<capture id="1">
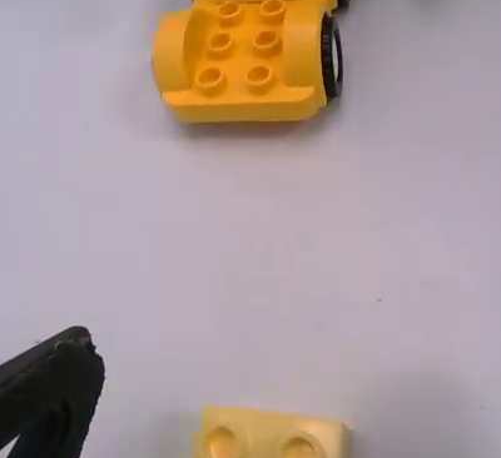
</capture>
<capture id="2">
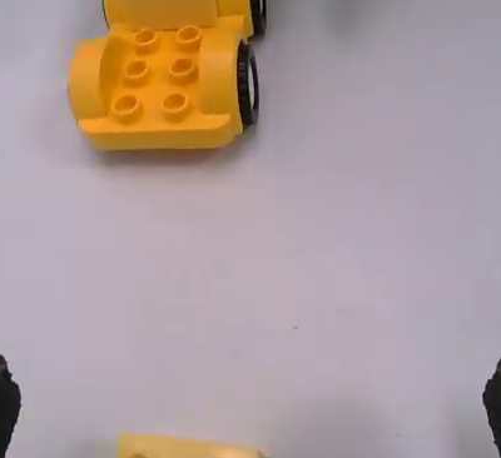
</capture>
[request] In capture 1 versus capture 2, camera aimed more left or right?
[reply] left
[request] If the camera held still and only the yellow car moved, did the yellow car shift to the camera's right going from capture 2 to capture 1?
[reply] yes
